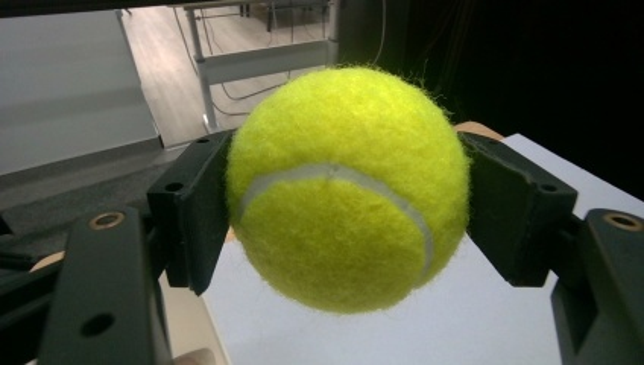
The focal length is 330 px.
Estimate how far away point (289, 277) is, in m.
0.088
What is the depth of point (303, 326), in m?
0.332
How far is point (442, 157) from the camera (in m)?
0.083
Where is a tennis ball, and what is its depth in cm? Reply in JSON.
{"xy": [347, 180], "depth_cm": 7.6}
